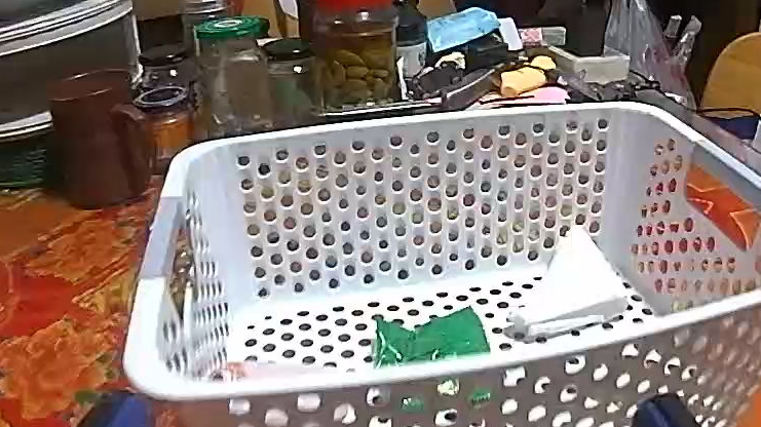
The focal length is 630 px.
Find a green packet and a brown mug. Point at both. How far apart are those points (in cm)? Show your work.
Green packet: at (456, 334), depth ~ 35.8 cm
Brown mug: at (102, 139), depth ~ 51.9 cm
Gap in the image plane ~ 32.5 cm
Depth gap = 51.9 - 35.8 = 16.1 cm
Distance = sqrt(gap in the image plane**2 + depth gap**2) = sqrt(32.5**2 + 16.1**2) = 36.3 cm
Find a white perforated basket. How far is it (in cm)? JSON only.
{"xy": [284, 241], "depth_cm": 39.0}
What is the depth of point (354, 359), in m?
0.358
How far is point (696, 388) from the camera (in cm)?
24.2
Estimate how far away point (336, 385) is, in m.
0.190
